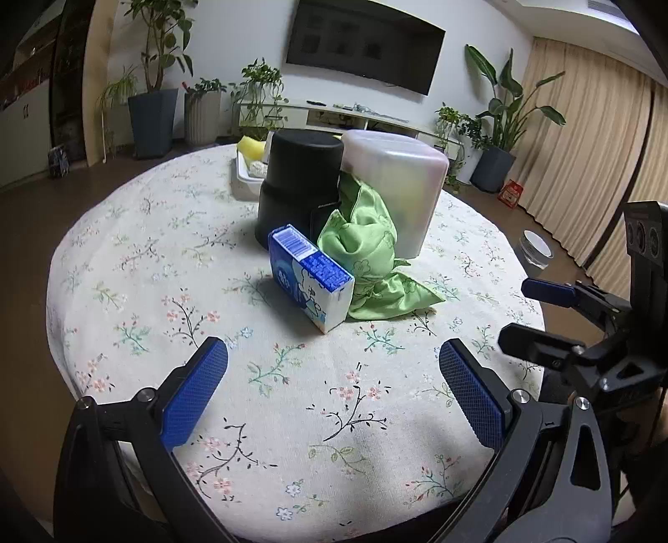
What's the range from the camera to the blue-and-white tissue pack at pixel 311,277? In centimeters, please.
About 17 centimeters.
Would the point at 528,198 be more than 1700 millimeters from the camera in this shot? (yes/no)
yes
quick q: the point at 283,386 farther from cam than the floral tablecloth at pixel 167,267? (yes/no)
no
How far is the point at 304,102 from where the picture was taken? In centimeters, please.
173 centimeters or so.
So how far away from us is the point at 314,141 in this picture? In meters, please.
Estimated at 0.21 meters.
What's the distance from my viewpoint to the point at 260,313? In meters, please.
I'd say 0.20 meters.
